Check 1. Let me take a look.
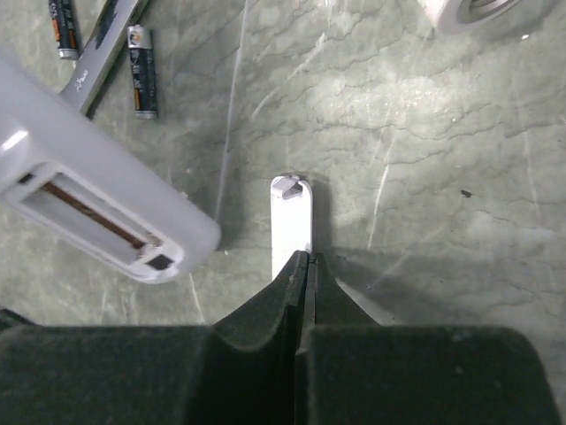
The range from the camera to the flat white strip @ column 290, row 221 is 15.5 centimeters.
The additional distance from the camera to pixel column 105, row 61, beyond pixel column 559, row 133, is 11.3 centimeters.
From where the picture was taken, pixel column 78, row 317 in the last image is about 32.5 centimeters away.
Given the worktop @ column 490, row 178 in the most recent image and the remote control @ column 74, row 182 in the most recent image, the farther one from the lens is the remote control.
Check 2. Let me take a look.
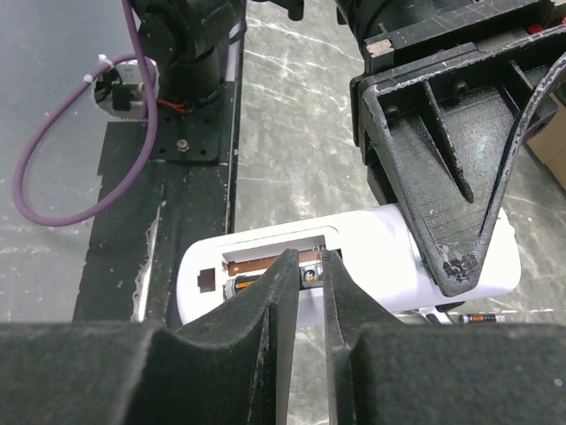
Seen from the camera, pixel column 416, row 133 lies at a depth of 15.0 centimeters.
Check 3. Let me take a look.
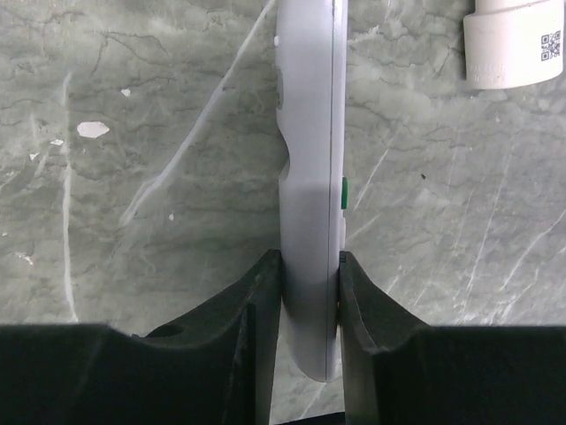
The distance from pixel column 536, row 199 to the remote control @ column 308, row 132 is 18.6 centimeters.
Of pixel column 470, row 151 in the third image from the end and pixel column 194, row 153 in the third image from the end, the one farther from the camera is pixel column 194, row 153 in the third image from the end.
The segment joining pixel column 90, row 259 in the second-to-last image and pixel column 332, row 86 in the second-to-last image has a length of 32.2 centimeters.
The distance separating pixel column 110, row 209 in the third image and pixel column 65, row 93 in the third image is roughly 3.8 centimeters.
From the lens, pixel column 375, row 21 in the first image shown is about 11.8 centimeters away.
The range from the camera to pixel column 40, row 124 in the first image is 12.5 centimeters.
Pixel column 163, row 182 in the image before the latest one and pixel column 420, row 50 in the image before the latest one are 29.9 centimeters apart.
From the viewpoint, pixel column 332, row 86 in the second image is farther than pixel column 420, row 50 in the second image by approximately 31.9 centimeters.
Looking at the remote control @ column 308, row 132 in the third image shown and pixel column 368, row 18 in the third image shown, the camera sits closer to the remote control @ column 308, row 132 in the third image shown.
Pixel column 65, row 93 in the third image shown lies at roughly 12.0 centimeters from the camera.
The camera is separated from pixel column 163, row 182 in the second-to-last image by 39.2 centimeters.
